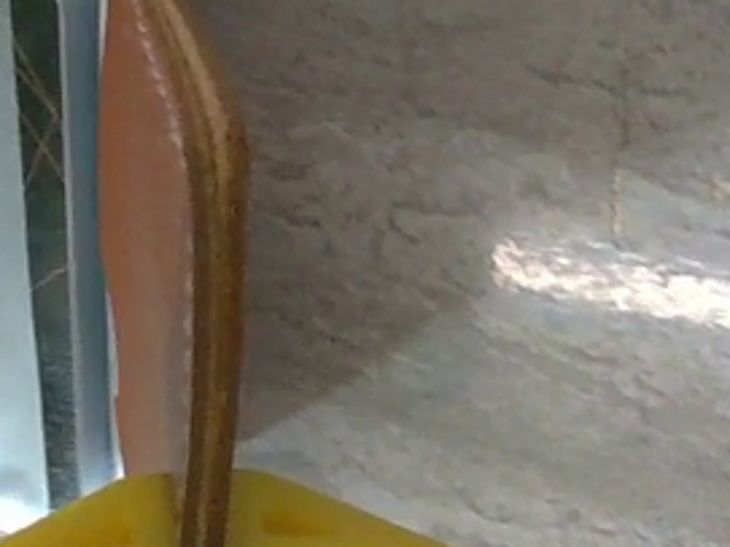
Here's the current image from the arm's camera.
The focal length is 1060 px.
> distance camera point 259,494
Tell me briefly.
Close to 88 millimetres.
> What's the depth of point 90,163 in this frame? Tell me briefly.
Close to 131 millimetres.
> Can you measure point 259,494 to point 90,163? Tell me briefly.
Around 60 millimetres, point to point.
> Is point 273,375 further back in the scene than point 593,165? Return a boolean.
True
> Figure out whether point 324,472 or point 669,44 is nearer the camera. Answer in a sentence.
Point 669,44 is closer.
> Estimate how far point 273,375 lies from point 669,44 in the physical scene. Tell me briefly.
Roughly 72 millimetres.
